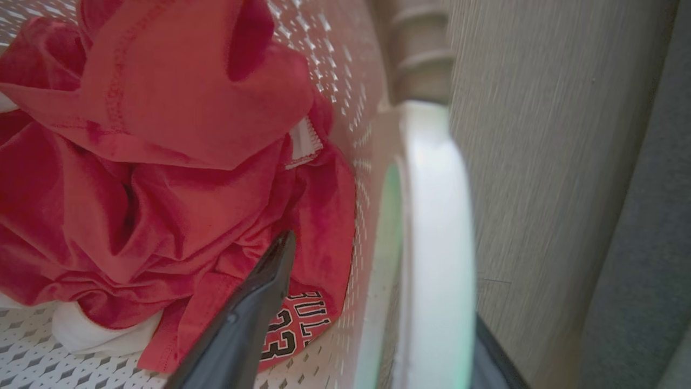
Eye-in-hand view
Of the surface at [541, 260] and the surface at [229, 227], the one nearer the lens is the surface at [229, 227].
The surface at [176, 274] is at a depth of 16.5 centimetres.
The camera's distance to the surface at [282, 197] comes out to 16.8 centimetres.
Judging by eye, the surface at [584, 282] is 19.6 centimetres from the camera.
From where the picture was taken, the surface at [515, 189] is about 19.3 centimetres away.
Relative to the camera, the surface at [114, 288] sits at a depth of 16.0 centimetres.
